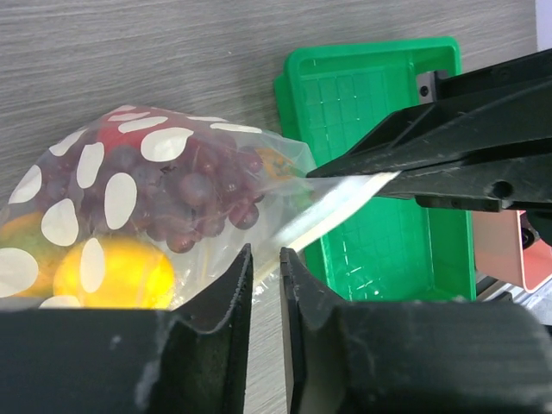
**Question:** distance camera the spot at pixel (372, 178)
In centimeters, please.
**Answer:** 14.8 centimeters

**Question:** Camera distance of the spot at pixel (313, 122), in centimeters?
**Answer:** 39.4 centimeters

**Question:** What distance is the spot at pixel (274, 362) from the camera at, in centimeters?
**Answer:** 41.1 centimeters

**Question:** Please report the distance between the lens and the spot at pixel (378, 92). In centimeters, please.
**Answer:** 43.5 centimeters

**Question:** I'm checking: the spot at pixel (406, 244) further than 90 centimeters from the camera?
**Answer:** no

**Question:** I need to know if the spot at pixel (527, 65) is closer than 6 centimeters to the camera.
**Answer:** no

